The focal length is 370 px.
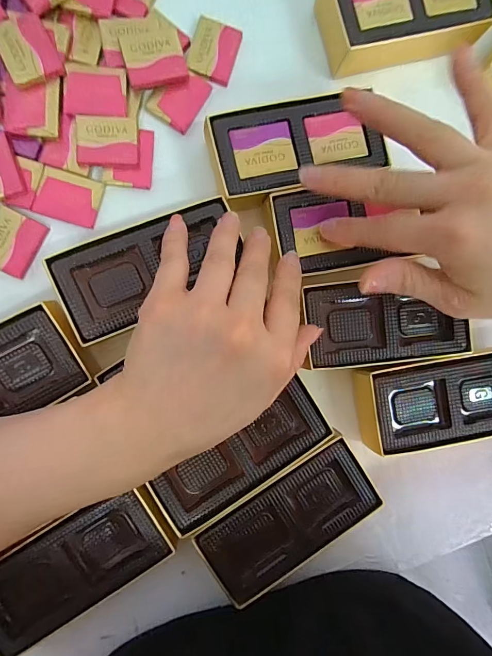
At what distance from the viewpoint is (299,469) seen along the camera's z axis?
0.804 ft

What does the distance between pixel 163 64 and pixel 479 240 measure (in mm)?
224

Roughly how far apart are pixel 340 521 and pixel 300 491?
33mm

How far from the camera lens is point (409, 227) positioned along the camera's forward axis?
0.194 metres

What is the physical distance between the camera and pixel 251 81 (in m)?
0.271

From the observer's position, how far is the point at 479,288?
190mm

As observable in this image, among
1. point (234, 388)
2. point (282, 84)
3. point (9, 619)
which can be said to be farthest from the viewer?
point (282, 84)

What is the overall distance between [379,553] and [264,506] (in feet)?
0.351

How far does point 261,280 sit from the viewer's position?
206 mm

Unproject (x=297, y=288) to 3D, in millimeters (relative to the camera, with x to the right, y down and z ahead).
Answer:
(31, -24, 224)

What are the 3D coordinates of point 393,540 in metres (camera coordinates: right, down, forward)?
(0.109, 0.157, 0.277)

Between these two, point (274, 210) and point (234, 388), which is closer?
point (234, 388)

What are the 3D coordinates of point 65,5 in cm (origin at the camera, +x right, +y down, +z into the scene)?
(-11.8, -21.0, 24.5)

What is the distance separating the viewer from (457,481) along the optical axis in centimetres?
28.5

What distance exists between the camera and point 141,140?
9.96 inches

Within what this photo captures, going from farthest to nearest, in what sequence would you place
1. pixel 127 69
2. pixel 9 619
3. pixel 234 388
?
pixel 127 69 > pixel 9 619 > pixel 234 388

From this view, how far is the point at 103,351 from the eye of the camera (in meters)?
0.227

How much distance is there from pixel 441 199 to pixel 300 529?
8.40 inches

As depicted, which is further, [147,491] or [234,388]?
[147,491]

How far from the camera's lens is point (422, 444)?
254 mm

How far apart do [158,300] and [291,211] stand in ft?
0.370

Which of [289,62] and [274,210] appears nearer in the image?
[274,210]

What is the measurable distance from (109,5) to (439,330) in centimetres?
31.1
